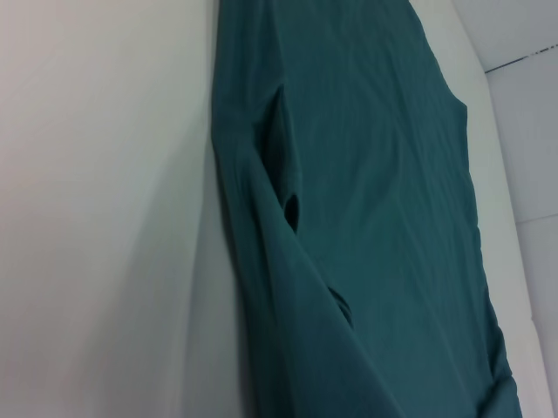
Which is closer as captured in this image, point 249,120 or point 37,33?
point 37,33

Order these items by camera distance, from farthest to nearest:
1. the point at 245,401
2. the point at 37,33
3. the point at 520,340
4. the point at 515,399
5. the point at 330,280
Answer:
the point at 520,340
the point at 515,399
the point at 330,280
the point at 245,401
the point at 37,33

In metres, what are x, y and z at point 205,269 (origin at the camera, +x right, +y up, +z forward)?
(-0.028, -0.024, 0.222)

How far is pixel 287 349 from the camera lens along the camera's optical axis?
0.756 ft

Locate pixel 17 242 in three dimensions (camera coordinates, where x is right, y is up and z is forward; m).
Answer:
(-0.074, -0.009, 0.155)

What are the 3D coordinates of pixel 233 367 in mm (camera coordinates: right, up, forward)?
(-16, -65, 221)

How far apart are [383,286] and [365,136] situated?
12.6 cm

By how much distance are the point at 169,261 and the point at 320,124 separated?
0.19 metres

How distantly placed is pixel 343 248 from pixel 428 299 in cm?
15.2

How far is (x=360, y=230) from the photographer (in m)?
0.37

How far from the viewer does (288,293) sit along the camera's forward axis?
0.23m

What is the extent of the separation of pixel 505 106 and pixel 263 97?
1006mm

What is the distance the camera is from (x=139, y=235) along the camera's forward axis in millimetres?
196

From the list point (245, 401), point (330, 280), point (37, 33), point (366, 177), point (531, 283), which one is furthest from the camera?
point (531, 283)

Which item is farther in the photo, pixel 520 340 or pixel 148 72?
pixel 520 340

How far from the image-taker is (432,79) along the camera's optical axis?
0.69m

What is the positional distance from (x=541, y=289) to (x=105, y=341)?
36.39 inches

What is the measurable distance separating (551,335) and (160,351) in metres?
0.88

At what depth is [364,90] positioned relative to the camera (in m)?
0.46

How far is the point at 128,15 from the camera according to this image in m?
0.22

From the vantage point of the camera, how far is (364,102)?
44.9 centimetres

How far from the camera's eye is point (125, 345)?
17.8 cm

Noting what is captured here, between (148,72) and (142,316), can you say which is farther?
(148,72)
